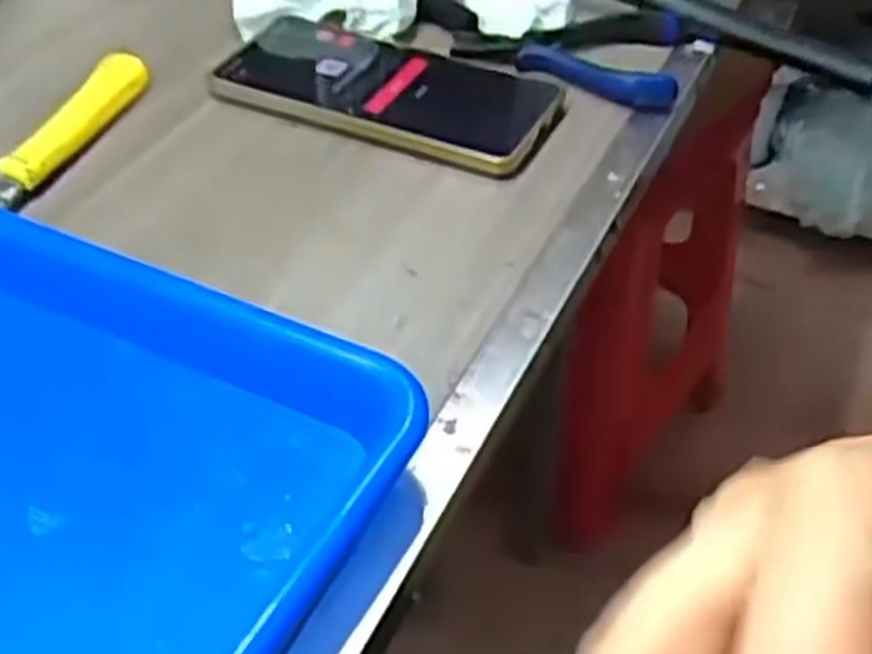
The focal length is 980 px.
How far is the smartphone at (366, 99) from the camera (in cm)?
49.1
